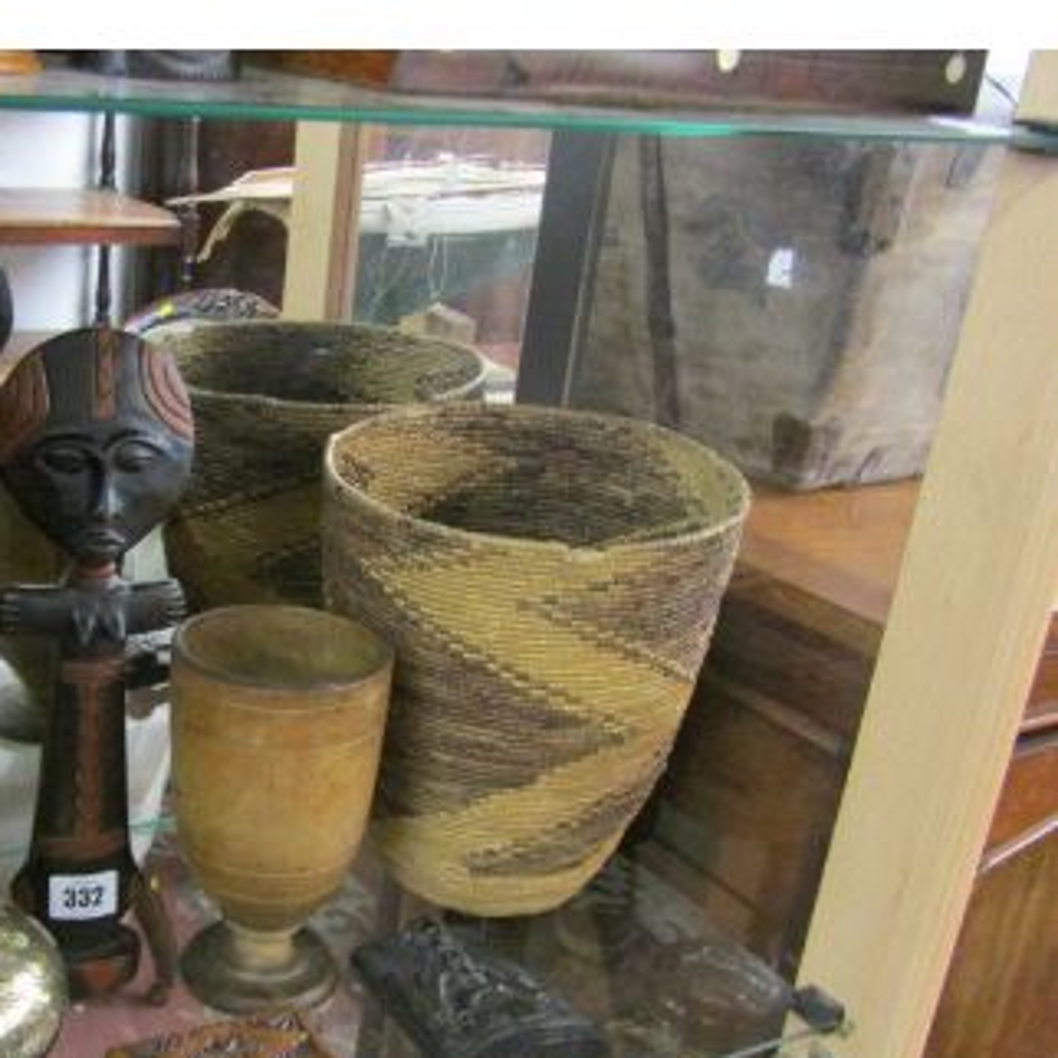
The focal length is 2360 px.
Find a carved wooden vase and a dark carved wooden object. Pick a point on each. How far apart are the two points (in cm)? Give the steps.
Carved wooden vase: at (271, 790), depth ≈ 100.3 cm
Dark carved wooden object: at (93, 510), depth ≈ 99.3 cm
Difference in the image plane ≈ 14.0 cm
Depth difference = 100.3 - 99.3 = 1.0 cm
Distance = √(difference in the image plane² + depth difference²) = √(14.0² + 1.0²) = 14.0 cm
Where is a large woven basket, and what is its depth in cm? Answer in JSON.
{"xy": [524, 629], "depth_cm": 99.3}
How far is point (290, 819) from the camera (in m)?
1.014
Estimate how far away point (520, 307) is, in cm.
136.0
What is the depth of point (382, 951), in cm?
116.2
